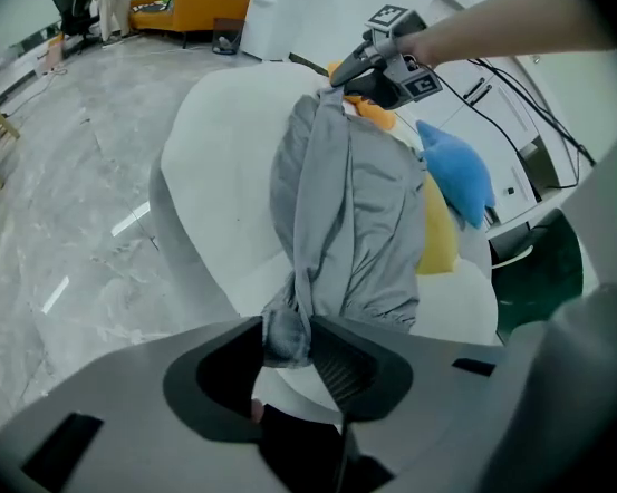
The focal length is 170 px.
How far back from the lens is the grey shorts at 356,215? Tell me briefly.
Answer:
In camera coordinates, the grey shorts at 356,215 has a depth of 0.161 meters.
How far back from the lens is the spot at 188,129? Tell me briefly.
Answer:
In camera coordinates, the spot at 188,129 has a depth of 0.163 meters.
How far back from the lens is the spot at 237,336? Tell me briefly.
Answer:
In camera coordinates, the spot at 237,336 has a depth of 0.068 meters.
How far back from the lens is the white cushion at 215,170? Tell me briefly.
Answer:
In camera coordinates, the white cushion at 215,170 has a depth of 0.169 meters.
